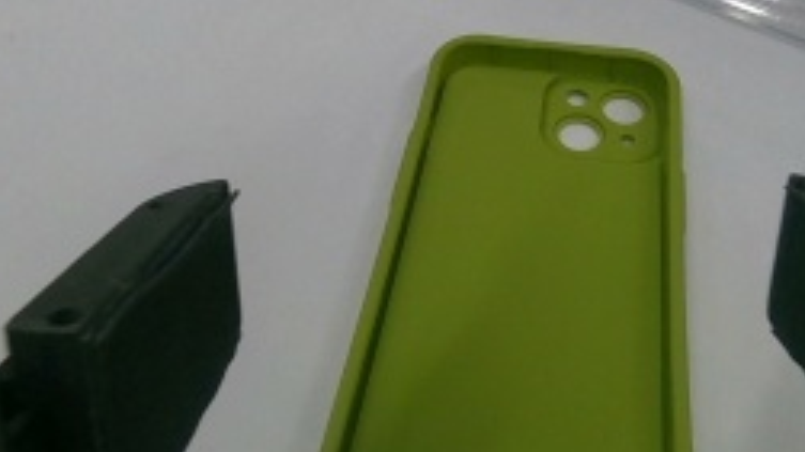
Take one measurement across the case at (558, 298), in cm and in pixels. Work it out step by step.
Real size ≈ 7.7 cm
Opposite edges: (367, 298), (681, 298)
Size in pixels = 681 − 367 = 314 px
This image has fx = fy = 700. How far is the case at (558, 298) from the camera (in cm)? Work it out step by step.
Distance from the camera = focal length × real size / size in pixels = 700 × 7.7 / 314 = 17.2 cm
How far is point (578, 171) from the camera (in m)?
0.202
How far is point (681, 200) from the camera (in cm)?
18.9
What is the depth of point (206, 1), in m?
0.262
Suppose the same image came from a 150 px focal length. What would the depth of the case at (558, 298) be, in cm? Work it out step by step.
Distance from the camera = focal length × real size / size in pixels = 150 × 7.7 / 314 = 3.7 cm
